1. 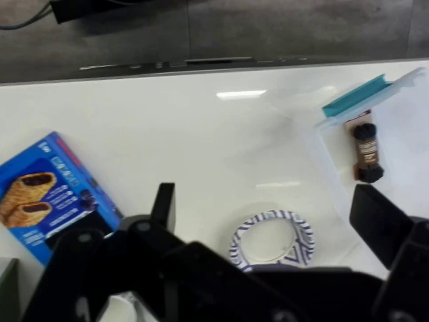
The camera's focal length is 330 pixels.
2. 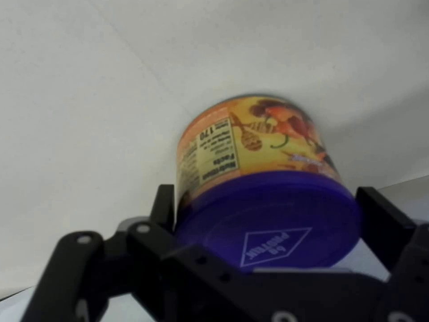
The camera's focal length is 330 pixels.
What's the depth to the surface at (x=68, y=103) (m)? 0.172
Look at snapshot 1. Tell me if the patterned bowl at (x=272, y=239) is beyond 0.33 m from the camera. yes
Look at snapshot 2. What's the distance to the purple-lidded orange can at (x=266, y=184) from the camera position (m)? 0.130
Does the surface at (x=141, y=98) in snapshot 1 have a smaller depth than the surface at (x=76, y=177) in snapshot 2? no
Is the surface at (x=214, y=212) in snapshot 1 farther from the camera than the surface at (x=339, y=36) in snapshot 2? yes
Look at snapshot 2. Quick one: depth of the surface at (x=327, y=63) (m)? 0.164
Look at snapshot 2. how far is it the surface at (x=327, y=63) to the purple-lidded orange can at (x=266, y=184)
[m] 0.076
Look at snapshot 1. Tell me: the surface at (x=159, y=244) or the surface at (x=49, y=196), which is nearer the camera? surface at (x=159, y=244)
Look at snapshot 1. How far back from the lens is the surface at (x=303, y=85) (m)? 0.514
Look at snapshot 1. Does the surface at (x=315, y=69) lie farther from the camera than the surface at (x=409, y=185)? no
